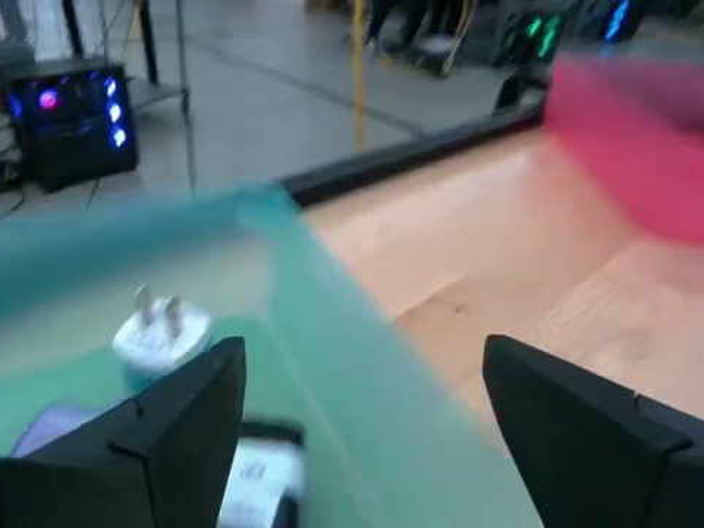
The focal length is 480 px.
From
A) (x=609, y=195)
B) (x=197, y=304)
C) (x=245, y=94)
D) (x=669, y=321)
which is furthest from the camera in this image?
(x=245, y=94)

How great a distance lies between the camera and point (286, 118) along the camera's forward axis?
292.7 centimetres

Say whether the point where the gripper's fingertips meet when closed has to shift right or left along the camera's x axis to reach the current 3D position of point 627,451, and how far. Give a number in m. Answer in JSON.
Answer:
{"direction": "right", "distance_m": 0.035}

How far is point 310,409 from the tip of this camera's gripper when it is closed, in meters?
0.096

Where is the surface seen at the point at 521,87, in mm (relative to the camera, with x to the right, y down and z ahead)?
(196, -206, 569)

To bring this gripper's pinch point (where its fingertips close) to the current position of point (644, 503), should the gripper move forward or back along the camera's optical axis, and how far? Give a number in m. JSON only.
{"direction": "back", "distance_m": 0.046}

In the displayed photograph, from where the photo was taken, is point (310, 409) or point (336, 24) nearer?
point (310, 409)

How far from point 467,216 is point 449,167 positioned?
82 mm

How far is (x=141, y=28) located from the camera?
2.965 metres

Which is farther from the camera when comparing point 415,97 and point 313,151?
point 415,97

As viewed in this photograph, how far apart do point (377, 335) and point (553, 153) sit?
31.7 centimetres

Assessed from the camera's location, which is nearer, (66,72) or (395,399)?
(395,399)

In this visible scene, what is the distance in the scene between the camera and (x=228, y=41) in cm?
449.0

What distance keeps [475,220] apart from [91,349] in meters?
0.252

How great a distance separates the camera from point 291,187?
32.8 centimetres

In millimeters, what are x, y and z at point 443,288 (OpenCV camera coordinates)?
(51, 14, 271)

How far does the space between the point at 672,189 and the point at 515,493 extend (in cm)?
24.1

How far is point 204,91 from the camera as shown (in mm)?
3252

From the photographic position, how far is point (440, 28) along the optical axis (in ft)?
13.773

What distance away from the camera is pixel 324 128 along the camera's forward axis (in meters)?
2.828

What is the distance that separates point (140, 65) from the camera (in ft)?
10.477

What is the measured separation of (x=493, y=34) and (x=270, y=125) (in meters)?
2.639

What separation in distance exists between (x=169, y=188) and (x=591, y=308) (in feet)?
6.795

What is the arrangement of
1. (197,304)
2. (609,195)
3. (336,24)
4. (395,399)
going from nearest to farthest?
(395,399) → (197,304) → (609,195) → (336,24)

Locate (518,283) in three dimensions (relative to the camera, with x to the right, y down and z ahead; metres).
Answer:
(0.095, 0.012, 0.281)

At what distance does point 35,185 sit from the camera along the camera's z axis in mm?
2021

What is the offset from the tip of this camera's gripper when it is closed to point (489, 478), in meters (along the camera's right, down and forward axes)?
(0.048, 0.059, 0.069)
